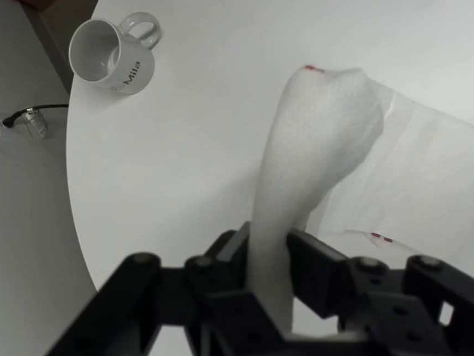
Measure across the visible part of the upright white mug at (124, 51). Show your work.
True span: about 11.8 cm
Opposite edges: (70, 41), (154, 58)
Apparent span = sqrt((154 - 70)^2 + (58 - 41)^2) = 86 px
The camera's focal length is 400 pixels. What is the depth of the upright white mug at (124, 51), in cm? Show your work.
Depth = focal length * true span / apparent span = 400 * 11.8 / 86 = 54.9 cm
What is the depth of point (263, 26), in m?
0.541
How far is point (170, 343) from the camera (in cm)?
62.7
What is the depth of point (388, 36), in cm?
48.4
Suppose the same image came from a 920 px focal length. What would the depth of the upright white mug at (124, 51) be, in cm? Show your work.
Depth = focal length * true span / apparent span = 920 * 11.8 / 86 = 126.2 cm
